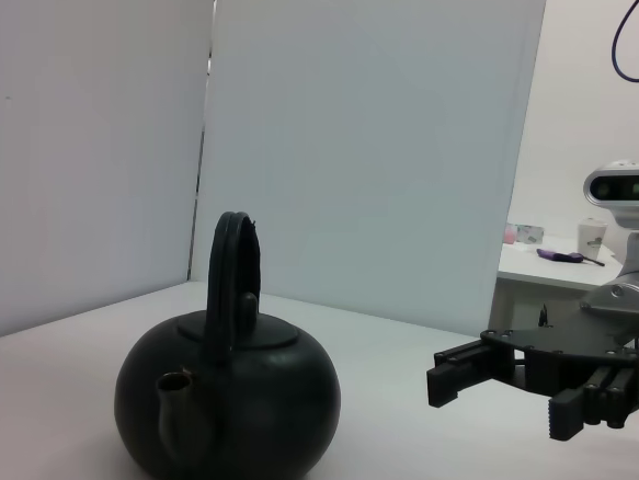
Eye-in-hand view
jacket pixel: Jacket not found
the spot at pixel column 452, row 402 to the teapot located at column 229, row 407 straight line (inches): 11
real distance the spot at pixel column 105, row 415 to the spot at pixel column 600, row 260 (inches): 77
